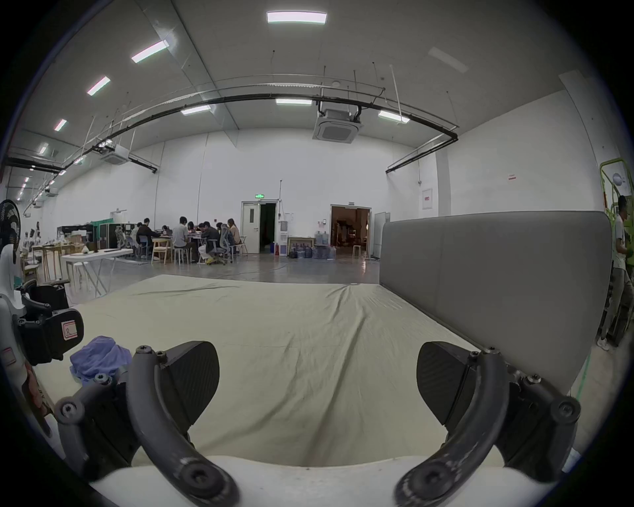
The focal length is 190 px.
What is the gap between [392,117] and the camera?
196.68 inches

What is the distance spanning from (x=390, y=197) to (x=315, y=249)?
13.101 ft

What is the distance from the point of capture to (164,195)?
6.259 m

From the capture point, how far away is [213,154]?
638.8 centimetres

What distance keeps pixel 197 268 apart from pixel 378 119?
763.1cm

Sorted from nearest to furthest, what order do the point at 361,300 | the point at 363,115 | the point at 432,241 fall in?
the point at 432,241
the point at 361,300
the point at 363,115

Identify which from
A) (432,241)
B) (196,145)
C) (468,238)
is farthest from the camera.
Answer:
(196,145)

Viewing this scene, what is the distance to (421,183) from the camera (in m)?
7.296

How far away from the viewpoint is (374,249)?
7.098m

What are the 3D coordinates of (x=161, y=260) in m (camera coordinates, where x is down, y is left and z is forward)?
(0.191, 4.538, 4.280)

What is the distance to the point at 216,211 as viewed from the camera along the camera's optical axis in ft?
21.976

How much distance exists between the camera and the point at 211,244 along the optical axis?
4.402 meters

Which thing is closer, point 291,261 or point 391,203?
point 291,261

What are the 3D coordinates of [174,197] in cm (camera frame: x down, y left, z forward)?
(-243.7, 613.5, 634.3)

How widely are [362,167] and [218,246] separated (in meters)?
6.227

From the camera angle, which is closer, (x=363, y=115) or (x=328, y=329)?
(x=328, y=329)

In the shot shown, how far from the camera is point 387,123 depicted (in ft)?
18.779

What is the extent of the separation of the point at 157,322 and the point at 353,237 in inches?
318.98

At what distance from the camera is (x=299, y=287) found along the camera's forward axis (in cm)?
133.8

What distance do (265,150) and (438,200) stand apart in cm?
721.2

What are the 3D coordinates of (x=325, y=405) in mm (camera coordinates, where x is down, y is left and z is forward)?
(355, -19, 346)

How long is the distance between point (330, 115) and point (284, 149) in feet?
13.200

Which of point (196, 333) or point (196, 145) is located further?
point (196, 145)
